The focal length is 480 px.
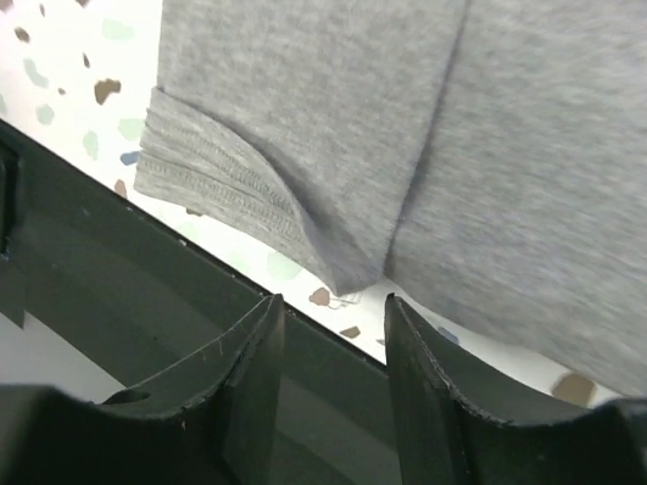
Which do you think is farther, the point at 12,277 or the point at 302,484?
the point at 12,277

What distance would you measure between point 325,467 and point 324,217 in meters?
0.126

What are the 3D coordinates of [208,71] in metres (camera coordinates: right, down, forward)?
(-0.047, -0.071, 0.201)

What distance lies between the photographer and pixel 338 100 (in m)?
0.183

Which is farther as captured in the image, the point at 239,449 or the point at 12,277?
the point at 12,277

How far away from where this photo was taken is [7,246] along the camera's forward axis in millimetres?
298

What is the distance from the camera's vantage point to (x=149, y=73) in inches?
8.69

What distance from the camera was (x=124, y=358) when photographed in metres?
0.278

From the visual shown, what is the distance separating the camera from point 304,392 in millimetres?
228

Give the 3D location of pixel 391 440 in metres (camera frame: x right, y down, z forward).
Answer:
(0.031, 0.089, 0.214)

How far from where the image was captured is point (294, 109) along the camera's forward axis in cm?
19.1

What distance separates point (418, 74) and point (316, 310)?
108 mm

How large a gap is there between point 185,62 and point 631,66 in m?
0.166

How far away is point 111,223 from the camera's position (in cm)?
25.6

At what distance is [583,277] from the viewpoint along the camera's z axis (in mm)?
162

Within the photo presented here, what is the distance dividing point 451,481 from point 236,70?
174mm

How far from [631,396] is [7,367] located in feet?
1.331

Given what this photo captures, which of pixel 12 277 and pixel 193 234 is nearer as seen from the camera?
pixel 193 234

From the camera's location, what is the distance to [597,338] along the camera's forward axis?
16.5 cm

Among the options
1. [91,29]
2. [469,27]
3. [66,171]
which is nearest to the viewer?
[469,27]

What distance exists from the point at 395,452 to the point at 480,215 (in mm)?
116

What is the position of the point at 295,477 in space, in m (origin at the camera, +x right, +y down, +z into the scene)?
(-0.015, 0.121, 0.245)

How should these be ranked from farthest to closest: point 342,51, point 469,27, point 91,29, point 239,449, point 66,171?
point 66,171
point 91,29
point 342,51
point 469,27
point 239,449
